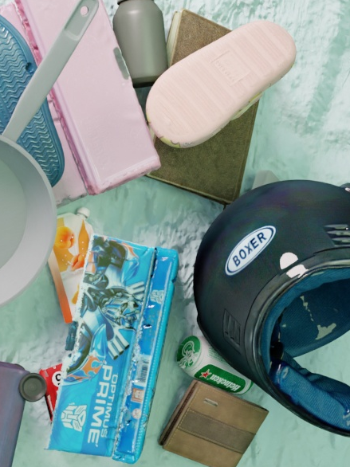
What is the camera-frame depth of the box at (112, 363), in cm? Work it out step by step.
Edge pixels: (134, 244), (92, 454)
Real size parallel to the image plane ≈ 24.2 cm
Size in the image = √((134 − 92)² + (454 − 244)²) = 214 px
Focal length ≈ 730 px
Distance = focal length × real size ÷ size in the image = 730 × 24.2 ÷ 214 = 82.6 cm
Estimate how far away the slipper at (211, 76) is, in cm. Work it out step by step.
Edge pixels: (152, 132), (285, 29)
Real size parallel to the image plane ≈ 19.5 cm
Size in the image = √((285 − 152)² + (132 − 29)²) = 168 px
Distance = focal length × real size ÷ size in the image = 730 × 19.5 ÷ 168 = 84.7 cm
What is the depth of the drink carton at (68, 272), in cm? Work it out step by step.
Edge pixels: (86, 208), (63, 319)
Real size parallel to the image plane ≈ 13.1 cm
Size in the image = √((86 − 63)² + (319 − 208)²) = 113 px
Distance = focal length × real size ÷ size in the image = 730 × 13.1 ÷ 113 = 84.6 cm
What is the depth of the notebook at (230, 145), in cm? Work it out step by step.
Edge pixels: (219, 24), (195, 193)
Real size parallel to the image plane ≈ 21.4 cm
Size in the image = √((219 − 195)² + (193 − 24)²) = 171 px
Distance = focal length × real size ÷ size in the image = 730 × 21.4 ÷ 171 = 91.4 cm
